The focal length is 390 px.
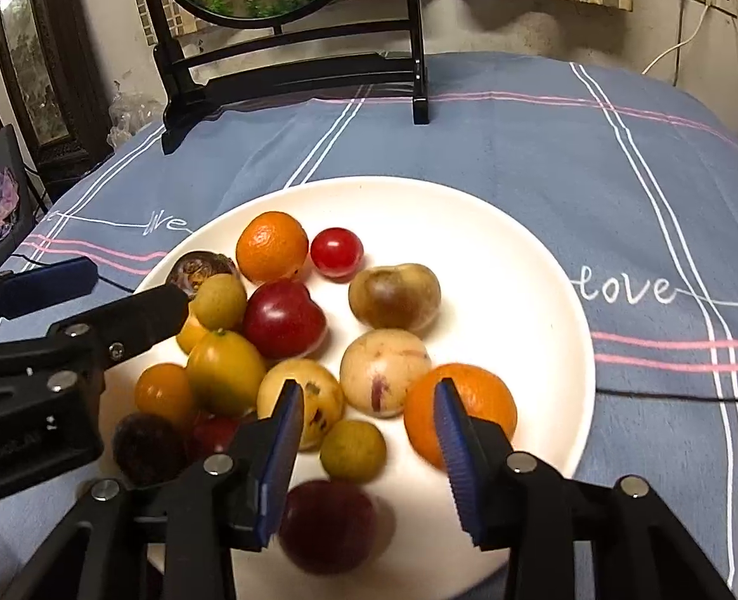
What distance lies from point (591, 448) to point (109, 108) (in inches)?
68.49

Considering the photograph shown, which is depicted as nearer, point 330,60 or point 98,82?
point 330,60

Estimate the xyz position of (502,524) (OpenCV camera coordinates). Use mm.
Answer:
(26, 45, 65)

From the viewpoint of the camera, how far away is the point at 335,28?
0.381 metres

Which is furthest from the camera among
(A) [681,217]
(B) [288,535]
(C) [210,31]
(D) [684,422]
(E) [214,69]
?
(E) [214,69]

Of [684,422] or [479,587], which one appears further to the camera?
[684,422]

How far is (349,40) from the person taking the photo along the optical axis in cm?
94.2

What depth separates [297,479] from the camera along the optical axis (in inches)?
6.36

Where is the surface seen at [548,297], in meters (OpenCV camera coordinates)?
(0.090, -0.001, 0.181)

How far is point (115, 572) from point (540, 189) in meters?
0.321

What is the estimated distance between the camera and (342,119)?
421 mm

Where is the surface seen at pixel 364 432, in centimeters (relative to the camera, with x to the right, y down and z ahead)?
(-0.2, 5.3, 15.0)

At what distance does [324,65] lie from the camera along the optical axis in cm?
42.5

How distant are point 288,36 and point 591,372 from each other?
1.559 feet

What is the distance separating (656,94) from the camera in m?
0.371

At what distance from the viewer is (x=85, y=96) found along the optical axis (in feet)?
3.459

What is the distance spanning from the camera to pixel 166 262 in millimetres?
233

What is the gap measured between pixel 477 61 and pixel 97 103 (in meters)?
1.441

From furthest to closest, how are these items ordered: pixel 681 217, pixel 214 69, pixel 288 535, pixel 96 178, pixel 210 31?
pixel 214 69 > pixel 210 31 > pixel 96 178 > pixel 681 217 > pixel 288 535

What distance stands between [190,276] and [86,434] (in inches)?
6.58

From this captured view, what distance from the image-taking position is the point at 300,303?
18.4 cm

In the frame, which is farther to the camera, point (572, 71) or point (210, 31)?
point (210, 31)

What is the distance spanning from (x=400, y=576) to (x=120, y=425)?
13.1cm
